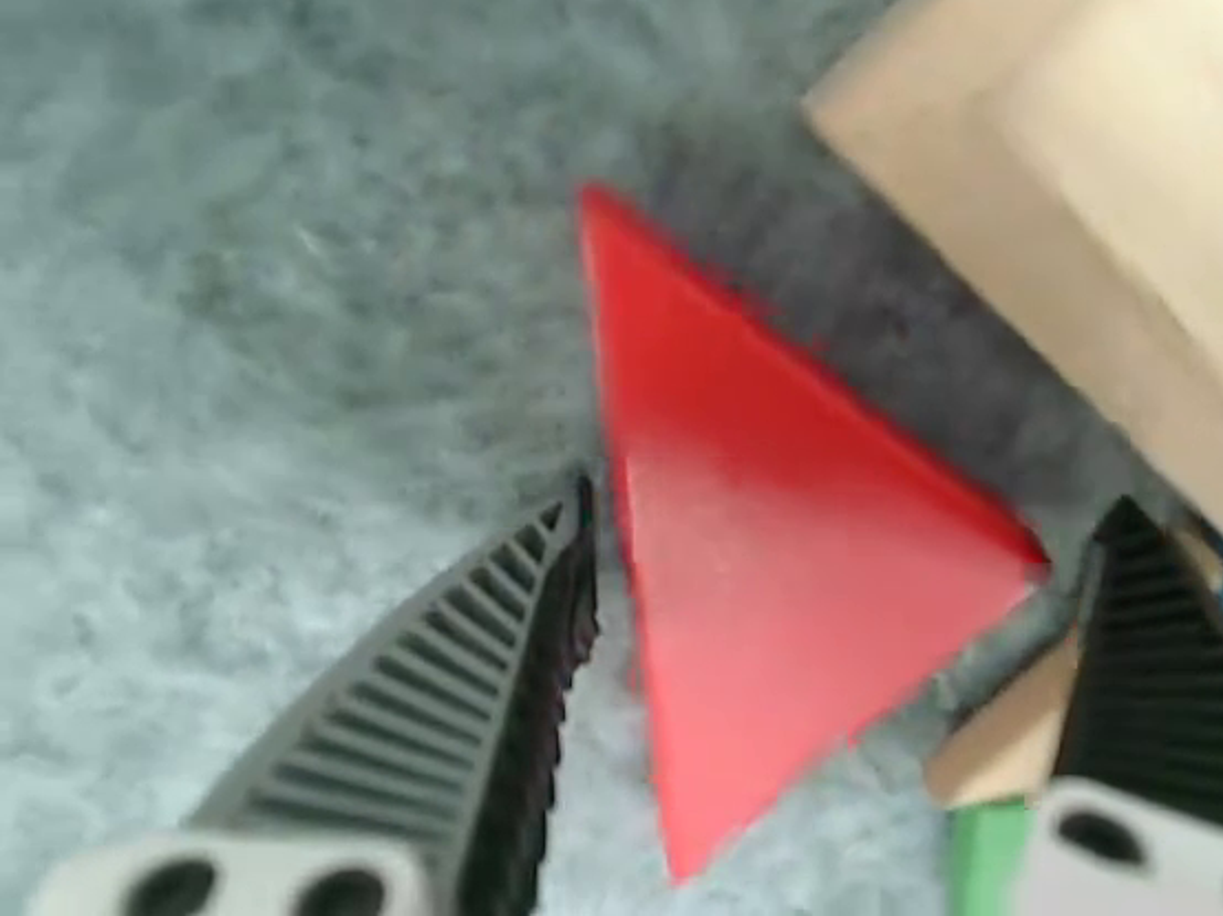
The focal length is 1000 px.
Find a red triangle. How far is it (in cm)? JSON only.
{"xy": [775, 566], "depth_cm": 11.4}
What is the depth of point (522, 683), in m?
0.093
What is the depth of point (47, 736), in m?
0.134
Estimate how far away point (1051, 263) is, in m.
0.106
